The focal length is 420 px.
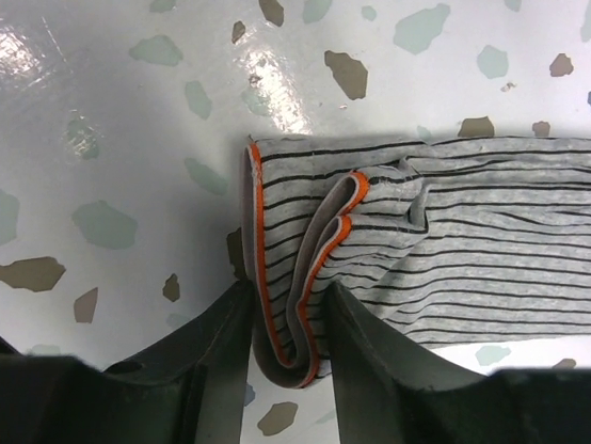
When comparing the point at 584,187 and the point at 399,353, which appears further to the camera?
the point at 584,187

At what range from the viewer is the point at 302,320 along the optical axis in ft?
0.46

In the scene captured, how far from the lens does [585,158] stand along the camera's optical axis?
0.16 m

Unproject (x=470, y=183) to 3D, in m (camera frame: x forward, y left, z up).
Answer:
(0.151, -0.063, 0.014)

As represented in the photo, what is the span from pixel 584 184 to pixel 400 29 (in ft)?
0.31

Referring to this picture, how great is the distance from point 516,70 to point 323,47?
0.08 meters

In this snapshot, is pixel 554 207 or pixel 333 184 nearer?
pixel 333 184

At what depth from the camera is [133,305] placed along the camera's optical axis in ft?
0.47

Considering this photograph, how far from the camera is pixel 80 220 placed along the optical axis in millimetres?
129

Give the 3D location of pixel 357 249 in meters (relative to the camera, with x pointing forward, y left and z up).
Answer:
(0.140, -0.021, -0.009)

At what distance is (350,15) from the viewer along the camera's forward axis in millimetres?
135

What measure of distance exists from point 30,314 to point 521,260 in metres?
0.18

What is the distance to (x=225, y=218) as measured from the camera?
0.467 feet

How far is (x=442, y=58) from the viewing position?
14.8cm

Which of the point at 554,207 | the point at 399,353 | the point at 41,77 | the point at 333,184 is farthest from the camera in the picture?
the point at 554,207

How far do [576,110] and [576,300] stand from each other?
3.31 inches

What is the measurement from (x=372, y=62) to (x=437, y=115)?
32mm

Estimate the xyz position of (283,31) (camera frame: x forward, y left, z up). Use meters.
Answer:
(0.130, 0.004, 0.058)

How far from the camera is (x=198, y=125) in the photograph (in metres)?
0.13

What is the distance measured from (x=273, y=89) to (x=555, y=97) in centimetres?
11.3

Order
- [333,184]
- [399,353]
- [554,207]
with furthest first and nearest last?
1. [554,207]
2. [333,184]
3. [399,353]

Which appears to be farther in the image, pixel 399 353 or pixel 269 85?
pixel 269 85

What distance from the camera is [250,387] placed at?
165 millimetres
